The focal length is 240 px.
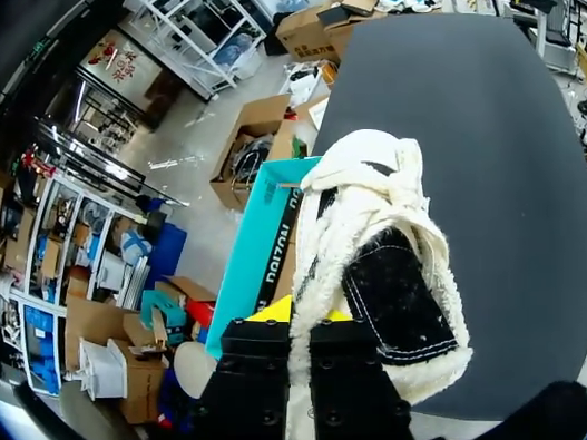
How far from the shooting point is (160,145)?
3271 mm

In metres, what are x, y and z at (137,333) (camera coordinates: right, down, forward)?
(-1.025, 0.752, 1.162)

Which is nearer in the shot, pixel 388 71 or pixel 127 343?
pixel 388 71

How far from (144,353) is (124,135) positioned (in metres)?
3.82

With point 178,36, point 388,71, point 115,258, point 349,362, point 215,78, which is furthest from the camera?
point 215,78

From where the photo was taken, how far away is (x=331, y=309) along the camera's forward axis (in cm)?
9.9

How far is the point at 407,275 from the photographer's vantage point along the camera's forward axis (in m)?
0.10

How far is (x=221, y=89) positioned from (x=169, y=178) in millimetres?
1445

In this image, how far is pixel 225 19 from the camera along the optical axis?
2.26 meters

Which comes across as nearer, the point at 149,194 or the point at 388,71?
the point at 388,71

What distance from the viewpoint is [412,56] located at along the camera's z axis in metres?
0.49

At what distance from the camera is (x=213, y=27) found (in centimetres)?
217.0

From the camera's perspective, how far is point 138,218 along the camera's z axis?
6.458ft

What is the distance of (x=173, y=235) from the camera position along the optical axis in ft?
6.29

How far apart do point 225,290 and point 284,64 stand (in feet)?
9.04

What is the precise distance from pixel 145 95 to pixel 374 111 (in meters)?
3.72

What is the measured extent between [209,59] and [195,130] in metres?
0.97

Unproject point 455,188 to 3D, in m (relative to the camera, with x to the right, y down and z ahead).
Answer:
(0.290, -0.054, 0.349)

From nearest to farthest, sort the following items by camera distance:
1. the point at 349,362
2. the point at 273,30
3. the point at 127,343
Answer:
the point at 349,362 → the point at 127,343 → the point at 273,30

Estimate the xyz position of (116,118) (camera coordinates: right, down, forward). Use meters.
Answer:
(-2.850, -1.579, 2.706)

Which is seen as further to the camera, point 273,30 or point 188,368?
point 273,30

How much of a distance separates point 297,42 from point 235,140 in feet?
3.35

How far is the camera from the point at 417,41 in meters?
0.50
